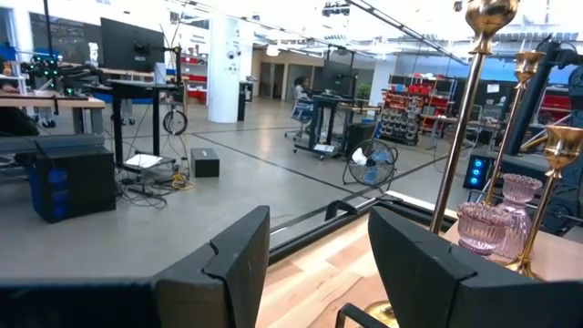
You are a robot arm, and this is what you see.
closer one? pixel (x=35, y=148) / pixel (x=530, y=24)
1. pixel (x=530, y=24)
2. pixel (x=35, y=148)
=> 2
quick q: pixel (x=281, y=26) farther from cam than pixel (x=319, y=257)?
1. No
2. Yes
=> 2
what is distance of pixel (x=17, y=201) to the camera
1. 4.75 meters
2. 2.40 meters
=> 2
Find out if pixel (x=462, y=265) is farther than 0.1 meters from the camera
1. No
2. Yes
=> 1
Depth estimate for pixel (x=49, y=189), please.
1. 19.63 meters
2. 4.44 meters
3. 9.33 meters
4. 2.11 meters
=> 4
